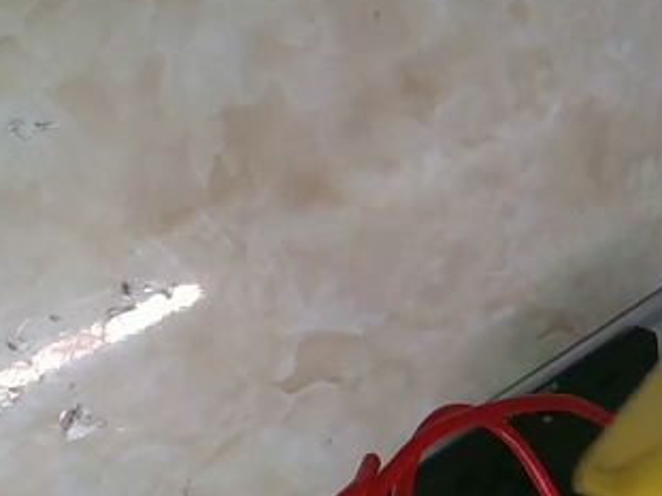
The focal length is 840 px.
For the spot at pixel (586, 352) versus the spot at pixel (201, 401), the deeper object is the spot at pixel (586, 352).
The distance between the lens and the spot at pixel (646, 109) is 465 mm.
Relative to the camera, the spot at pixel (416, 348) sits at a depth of 408 mm.
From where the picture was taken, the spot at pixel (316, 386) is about 379 mm away.
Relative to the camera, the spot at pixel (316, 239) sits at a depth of 361 mm.
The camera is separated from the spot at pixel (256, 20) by 323 mm.
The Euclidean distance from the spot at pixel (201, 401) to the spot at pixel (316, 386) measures 57 mm.
